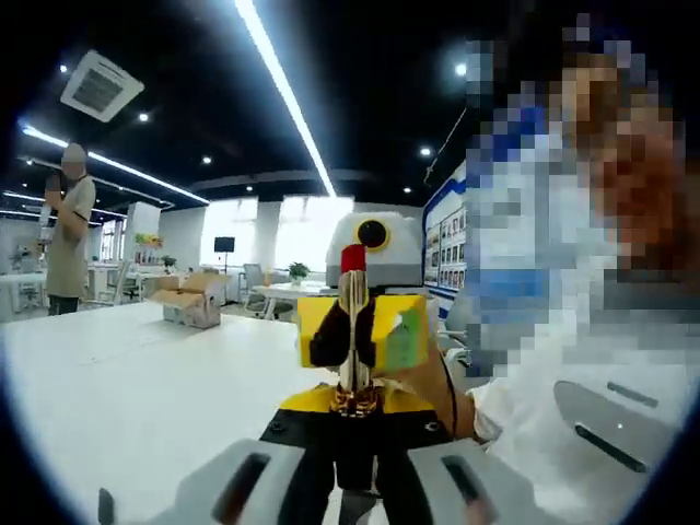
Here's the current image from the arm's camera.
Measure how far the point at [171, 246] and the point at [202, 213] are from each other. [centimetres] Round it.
137 centimetres
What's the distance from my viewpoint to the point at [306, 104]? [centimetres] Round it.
225 centimetres
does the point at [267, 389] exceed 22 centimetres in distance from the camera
Yes
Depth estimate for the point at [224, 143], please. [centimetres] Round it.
290 centimetres
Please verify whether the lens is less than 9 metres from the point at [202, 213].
Yes
